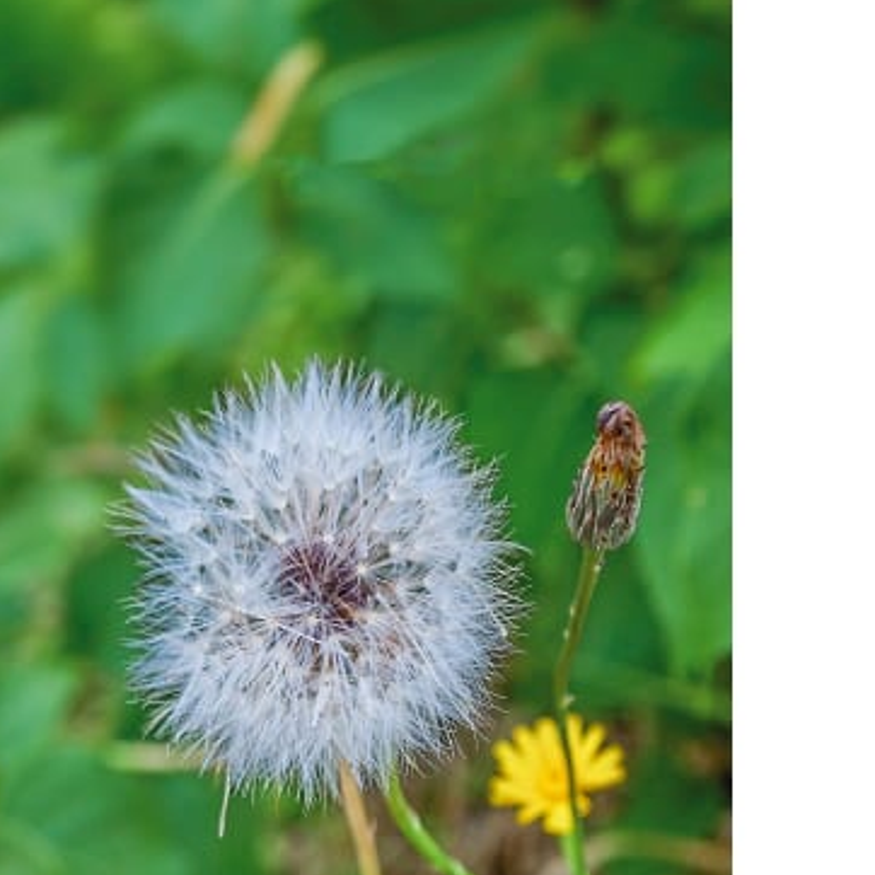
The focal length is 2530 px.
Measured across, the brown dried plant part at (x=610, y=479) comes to 7 mm.
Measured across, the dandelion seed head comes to 41 mm.
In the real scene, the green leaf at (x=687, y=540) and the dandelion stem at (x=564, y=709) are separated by 37 mm, point to point.
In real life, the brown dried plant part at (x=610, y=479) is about 16 mm long.
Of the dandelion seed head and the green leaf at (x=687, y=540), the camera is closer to the dandelion seed head.
